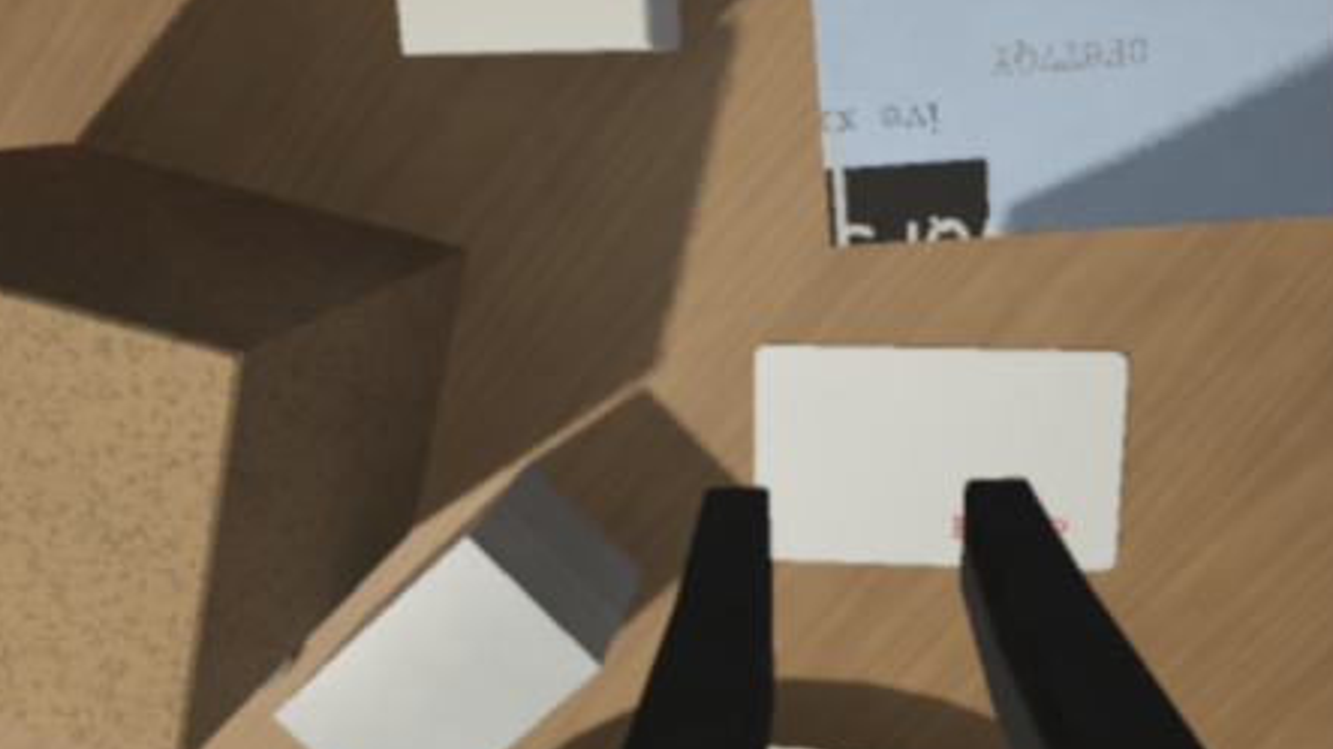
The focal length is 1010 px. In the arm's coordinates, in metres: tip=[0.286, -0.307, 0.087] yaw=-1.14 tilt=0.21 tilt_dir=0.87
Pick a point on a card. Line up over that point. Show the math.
Card: at (928, 428)
Going straight down, the gripper lands at: (866, 326)
Offset right in the image ≈ 0.014 m
Offset up in the image ≈ -0.024 m
Image right, in the arm's axes = (cos(yaw), sin(yaw)) = (cos(-1.14), sin(-1.14)) = (0.418, -0.909)
Image up, in the arm's axes = (-sin(yaw), cos(yaw)) = (0.909, 0.418)
Move = offset right × image right + offset up × image up = 0.014 × (0.418, -0.909) + (-0.024) × (0.909, 0.418) = (-0.016, -0.023) m
Goal = tip + move = (0.286, -0.307) + (-0.016, -0.023) = (0.270, -0.330) m
Distance to move = √((-0.016)² + (-0.023)²) = 0.028 m
Lined up before the move (within 0.02 m)? 0.028 ≥ 0.02, so no
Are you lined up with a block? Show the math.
Block: at (467, 651)
Going straight down, the gripper lands at: (866, 326)
Offset right in the image ≈ -0.084 m
Offset up in the image ≈ -0.060 m
Image right, in the arm's axes = (cos(yaw), sin(yaw)) = (cos(-1.14), sin(-1.14)) = (0.418, -0.909)
Image up, in the arm's axes = (-sin(yaw), cos(yaw)) = (0.909, 0.418)
Move = offset right × image right + offset up × image up = -0.084 × (0.418, -0.909) + (-0.060) × (0.909, 0.418) = (-0.090, 0.051) m
Goal = tip + move = (0.286, -0.307) + (-0.090, 0.051) = (0.196, -0.256) m
Distance to move = √((-0.090)² + 0.051²) = 0.103 m
Lined up (within 0.02 m)? 0.103 ≥ 0.02, so no
